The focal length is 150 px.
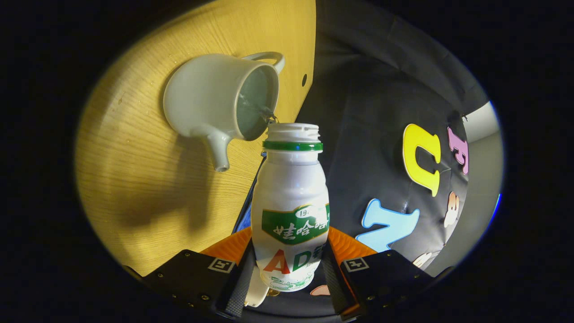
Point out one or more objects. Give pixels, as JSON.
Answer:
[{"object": "white teapot", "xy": [210, 98]}, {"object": "wooden table", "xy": [134, 180]}, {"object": "water bottle", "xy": [290, 211]}]

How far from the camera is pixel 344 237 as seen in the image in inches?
4.09

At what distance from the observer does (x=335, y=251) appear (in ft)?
0.28

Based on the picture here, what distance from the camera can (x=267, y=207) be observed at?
8.1cm

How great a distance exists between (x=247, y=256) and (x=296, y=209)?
59 millimetres

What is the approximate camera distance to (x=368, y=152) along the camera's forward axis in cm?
42.5

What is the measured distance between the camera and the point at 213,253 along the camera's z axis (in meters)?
0.08

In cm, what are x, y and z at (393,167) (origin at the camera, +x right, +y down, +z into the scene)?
(36.9, 0.7, 39.9)

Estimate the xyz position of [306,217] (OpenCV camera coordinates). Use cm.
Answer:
(1.1, 3.6, 8.0)

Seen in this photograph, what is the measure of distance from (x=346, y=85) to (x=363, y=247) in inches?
24.60

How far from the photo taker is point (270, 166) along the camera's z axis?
0.09m

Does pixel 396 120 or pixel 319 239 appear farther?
pixel 396 120

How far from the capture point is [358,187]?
0.41 meters

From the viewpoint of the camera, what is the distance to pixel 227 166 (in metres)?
0.09

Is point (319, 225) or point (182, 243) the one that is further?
point (182, 243)

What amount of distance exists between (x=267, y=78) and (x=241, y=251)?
15.7 centimetres

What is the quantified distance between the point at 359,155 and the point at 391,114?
0.905ft

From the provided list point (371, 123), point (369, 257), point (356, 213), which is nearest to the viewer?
point (369, 257)
